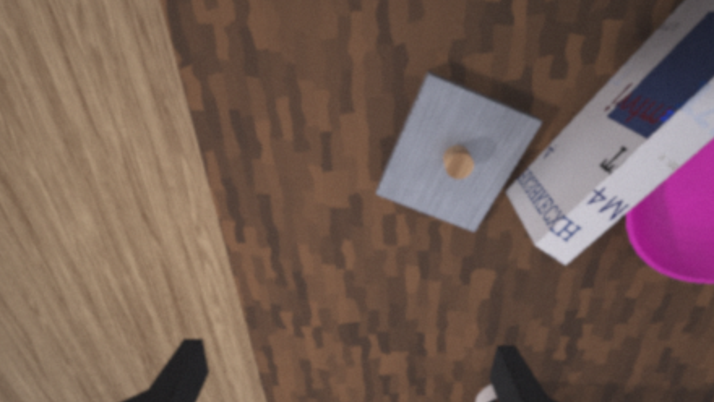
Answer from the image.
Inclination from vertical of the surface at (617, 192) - 90°
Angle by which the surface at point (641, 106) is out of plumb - 0°
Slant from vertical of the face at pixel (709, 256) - 41°
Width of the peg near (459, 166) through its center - 16 mm
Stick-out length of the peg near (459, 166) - 15 mm
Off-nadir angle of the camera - 26°
